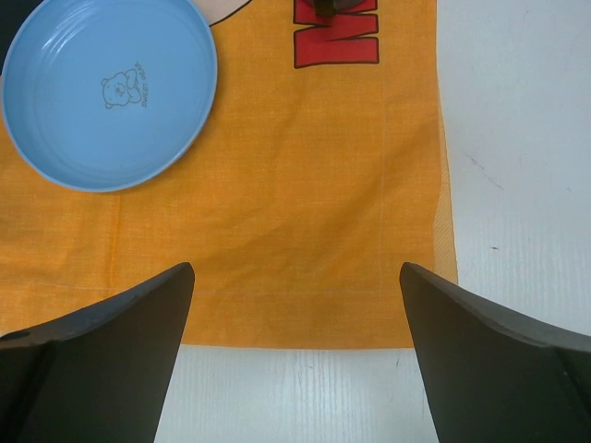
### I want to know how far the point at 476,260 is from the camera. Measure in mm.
291

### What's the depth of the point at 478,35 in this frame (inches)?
12

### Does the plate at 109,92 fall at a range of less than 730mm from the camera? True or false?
True.

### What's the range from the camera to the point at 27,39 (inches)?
13

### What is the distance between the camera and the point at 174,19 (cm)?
33

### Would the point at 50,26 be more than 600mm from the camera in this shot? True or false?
False.

